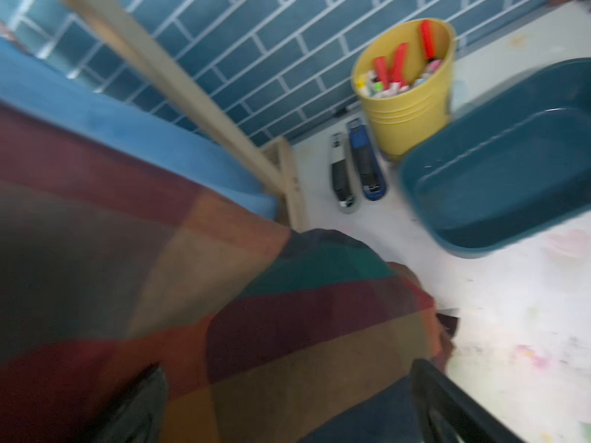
measured distance the surface at (x=509, y=171) to the surface at (x=524, y=137) = 51 mm
range to the surface at (x=509, y=171) = 360 mm
farthest of the surface at (x=504, y=255) and the surface at (x=474, y=53) = the surface at (x=474, y=53)
camera depth of the surface at (x=495, y=125) = 368 mm
the surface at (x=477, y=26) compared to the surface at (x=492, y=188), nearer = the surface at (x=492, y=188)
